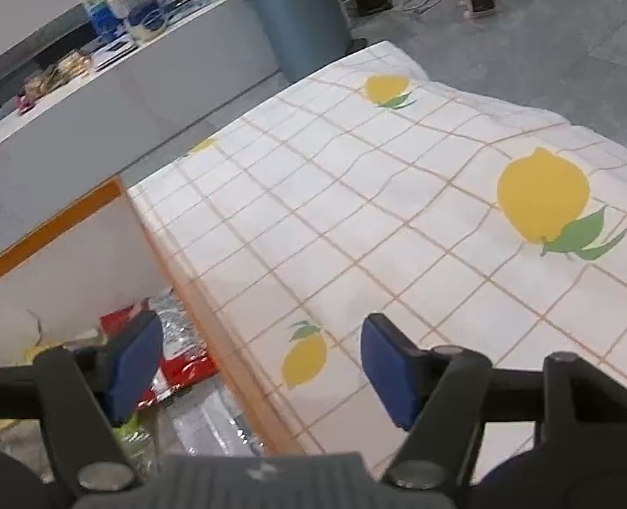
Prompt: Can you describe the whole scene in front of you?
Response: A white cloth with a tan grid and yellow lemons covers the surface on the right, and an open box with red, silver and clear packets sits at the lower left. Your gripper's dark arms and blue pads reach in from the bottom. Behind are a pale counter with assorted items on it, a blue-grey bin-like container and a grey floor.

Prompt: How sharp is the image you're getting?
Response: Somewhat soft and grainy

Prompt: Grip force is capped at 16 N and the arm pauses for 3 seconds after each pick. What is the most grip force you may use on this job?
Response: I may use at most 16 N of grip force.

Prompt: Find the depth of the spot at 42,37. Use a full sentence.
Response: The picture puts the spot at 42,37 at a depth of 142 centimetres.

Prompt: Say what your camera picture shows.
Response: A gripper with blue pads is held over a table with a lemon-print cloth, next to an open box holding packaged items.

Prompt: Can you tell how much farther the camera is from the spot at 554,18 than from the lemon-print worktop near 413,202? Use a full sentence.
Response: The spot at 554,18 sits deeper in the scene than the lemon-print worktop near 413,202, by 90 centimetres.

